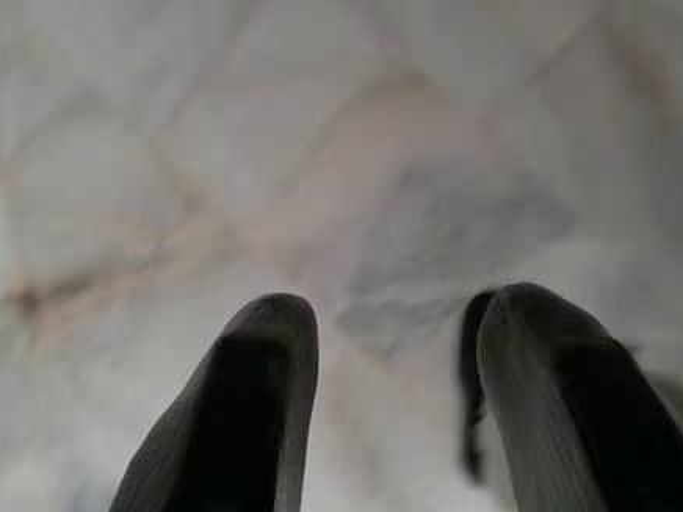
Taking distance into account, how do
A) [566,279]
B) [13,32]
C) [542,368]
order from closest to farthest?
[542,368], [566,279], [13,32]

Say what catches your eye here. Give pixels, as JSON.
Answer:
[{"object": "marble floor", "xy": [367, 102]}]

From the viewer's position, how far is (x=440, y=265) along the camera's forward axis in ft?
2.124

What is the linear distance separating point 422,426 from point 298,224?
24.2cm

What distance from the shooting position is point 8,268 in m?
0.716

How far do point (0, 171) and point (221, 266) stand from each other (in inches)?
11.97

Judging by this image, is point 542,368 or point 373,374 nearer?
point 542,368

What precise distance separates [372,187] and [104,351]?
335 millimetres

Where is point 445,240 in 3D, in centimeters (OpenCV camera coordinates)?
(10.6, -1.6, 64.7)

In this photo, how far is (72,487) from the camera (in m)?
0.685

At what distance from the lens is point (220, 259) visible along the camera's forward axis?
67.4 cm

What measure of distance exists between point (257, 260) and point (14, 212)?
0.294 meters

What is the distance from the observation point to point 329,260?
66.1 cm

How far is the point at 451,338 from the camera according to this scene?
0.643 m

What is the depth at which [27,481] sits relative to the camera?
69.3cm

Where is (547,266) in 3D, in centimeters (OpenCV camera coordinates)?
(20.7, 1.1, 63.6)

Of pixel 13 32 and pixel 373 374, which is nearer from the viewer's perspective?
pixel 373 374

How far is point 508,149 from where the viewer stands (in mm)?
644
